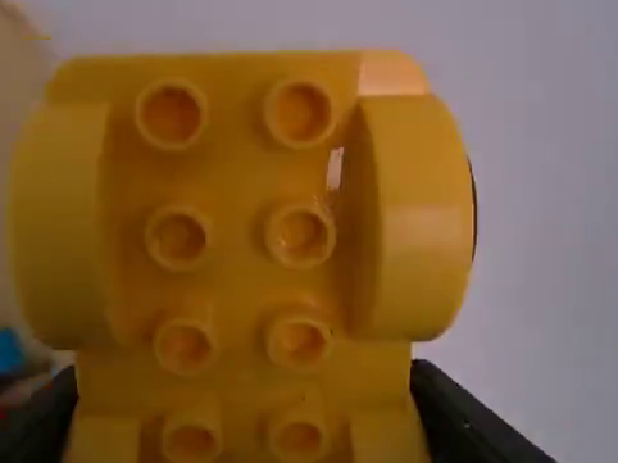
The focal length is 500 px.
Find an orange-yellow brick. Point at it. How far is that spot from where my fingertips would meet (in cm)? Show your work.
Where the fingertips would meet: at (249, 390), depth ≈ 9.5 cm
Orange-yellow brick: at (240, 296), depth ≈ 7.0 cm
Ahead = object depth - fingertip depth = 7.0 - 9.5 = -2.5 cm
Right of the fingertips ≈ -0.1 cm
Down from the fingertips ≈ -2.2 cm
Straight-line distance = √(ahead² + right² + down²) = √((-2.5)² + (-0.1)² + (-2.2)²) = 3.3 cm
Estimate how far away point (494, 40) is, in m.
0.26
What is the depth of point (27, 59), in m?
0.25
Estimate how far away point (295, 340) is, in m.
0.07
